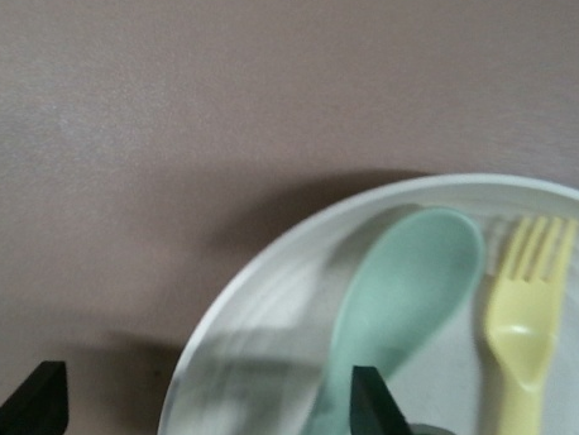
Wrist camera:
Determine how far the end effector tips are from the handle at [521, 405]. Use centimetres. Approx. 11.0 centimetres.
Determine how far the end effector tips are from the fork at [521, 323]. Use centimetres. Approx. 11.2 centimetres.
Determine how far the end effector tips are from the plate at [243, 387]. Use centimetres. Approx. 1.7 centimetres.
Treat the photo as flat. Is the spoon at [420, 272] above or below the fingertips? Above.
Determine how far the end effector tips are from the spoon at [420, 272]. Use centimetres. Approx. 8.2 centimetres.
